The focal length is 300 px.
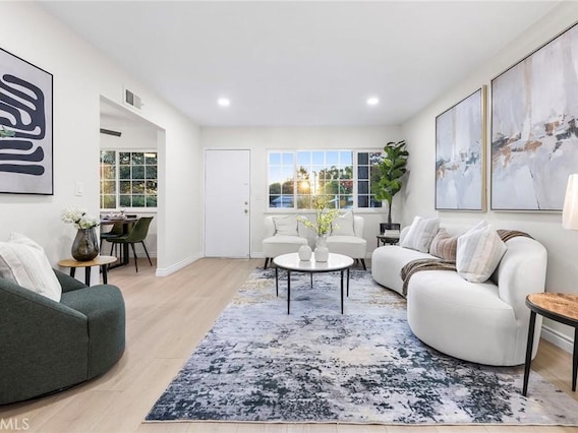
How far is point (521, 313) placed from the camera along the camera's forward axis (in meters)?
1.87

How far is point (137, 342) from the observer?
2.37 m

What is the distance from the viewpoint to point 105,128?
600cm

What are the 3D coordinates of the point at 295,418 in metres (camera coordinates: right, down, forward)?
(0.03, 1.00, 1.48)

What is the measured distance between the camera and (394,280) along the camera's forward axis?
11.5 ft

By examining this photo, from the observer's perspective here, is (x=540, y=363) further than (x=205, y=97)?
No

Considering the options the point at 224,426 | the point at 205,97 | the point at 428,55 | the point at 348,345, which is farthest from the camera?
the point at 205,97

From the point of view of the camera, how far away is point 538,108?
2.37 m

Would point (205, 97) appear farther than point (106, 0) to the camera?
Yes

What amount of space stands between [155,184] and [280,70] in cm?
395

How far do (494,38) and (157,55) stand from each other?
10.6 feet

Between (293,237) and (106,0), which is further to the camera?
(293,237)

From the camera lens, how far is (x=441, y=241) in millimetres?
3277

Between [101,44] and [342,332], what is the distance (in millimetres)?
3477

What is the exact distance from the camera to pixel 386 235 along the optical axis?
4.91m

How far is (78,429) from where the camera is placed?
1.44 metres

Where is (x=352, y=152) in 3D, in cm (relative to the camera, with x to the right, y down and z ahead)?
(126, -126, 586)

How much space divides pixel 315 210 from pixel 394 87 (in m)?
2.66

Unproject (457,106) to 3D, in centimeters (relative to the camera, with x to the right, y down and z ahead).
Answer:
(208, -137, 364)

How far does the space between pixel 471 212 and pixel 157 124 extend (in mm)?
4211

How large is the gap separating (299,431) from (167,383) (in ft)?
2.85

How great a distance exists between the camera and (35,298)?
5.28ft

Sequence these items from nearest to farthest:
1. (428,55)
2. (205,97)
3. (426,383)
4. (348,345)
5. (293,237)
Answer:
(426,383)
(348,345)
(428,55)
(205,97)
(293,237)
